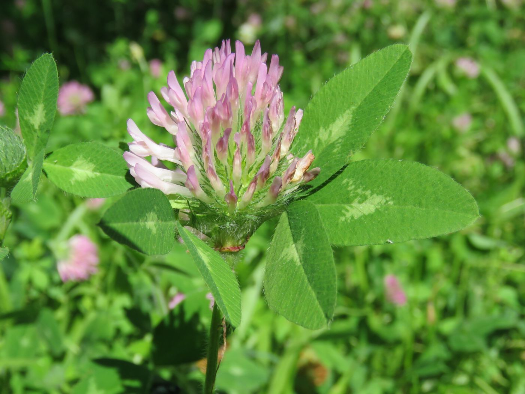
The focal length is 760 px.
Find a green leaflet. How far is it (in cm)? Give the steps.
Position in the image: (392, 203)
Edges: (308, 200), (474, 202)
Apparent size = sqrt((474 - 308)^2 + (202 - 200)^2) = 166 px
True size: about 2.4 cm
Distance = focal length * true size / apparent size = 760 * 2.4 / 166 = 11.0 cm
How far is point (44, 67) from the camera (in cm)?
12.3
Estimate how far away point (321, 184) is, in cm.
12.0
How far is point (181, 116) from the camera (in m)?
0.115
